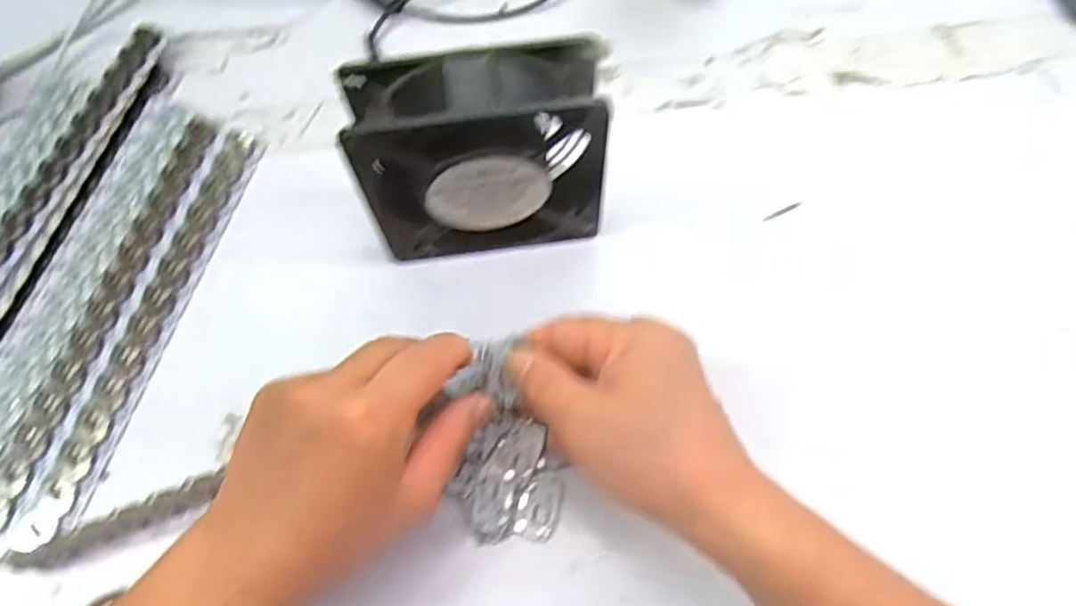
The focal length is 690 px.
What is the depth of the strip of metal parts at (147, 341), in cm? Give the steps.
Opposite edges: (229, 134), (19, 552)
Real size ≈ 25.9 cm
Size in pixels = √((229 − 19)² + (552 − 134)²) = 468 px
Depth = focal length × real size / size in pixels = 690 × 25.9 / 468 = 38.2 cm
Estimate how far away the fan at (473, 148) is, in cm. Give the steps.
Opposite edges: (338, 139), (608, 139)
Real size ≈ 13.9 cm
Size in pixels = 608 − 338 = 270 px
Depth = focal length × real size / size in pixels = 690 × 13.9 / 270 = 35.5 cm
